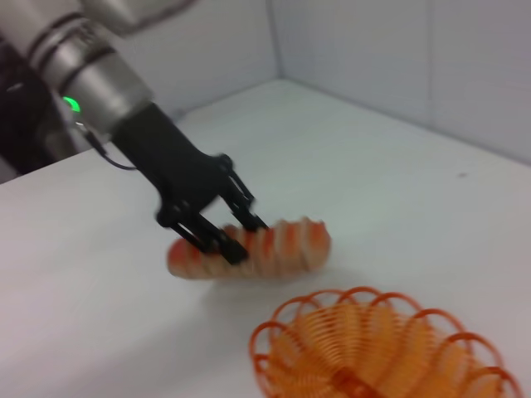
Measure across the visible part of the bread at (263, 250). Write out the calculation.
True span ≈ 14.7 cm
Edges: (166, 261), (330, 244)
Apparent span = √((330 - 166)² + (261 - 244)²) = 165 px
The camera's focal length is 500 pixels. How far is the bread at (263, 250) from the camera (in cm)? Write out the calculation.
Depth = focal length · true span / apparent span = 500 · 14.7 / 165 = 44.5 cm
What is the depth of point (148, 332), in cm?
45.0
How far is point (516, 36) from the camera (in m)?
0.49
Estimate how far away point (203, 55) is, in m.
0.94
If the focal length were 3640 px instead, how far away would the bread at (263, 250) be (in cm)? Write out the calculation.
Depth = focal length · true span / apparent span = 3640 · 14.7 / 165 = 324.3 cm
